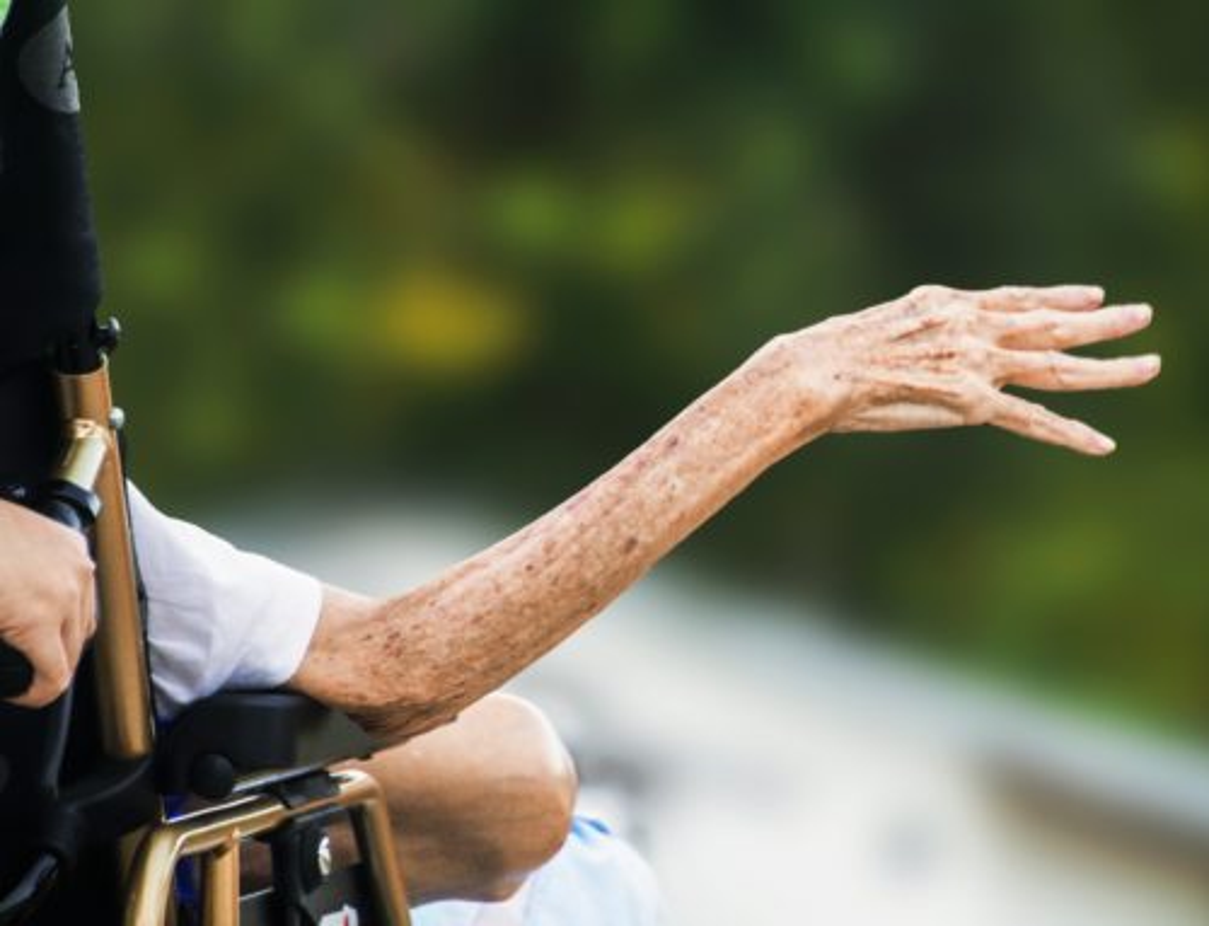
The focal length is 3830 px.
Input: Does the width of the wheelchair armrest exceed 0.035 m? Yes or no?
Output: Yes.
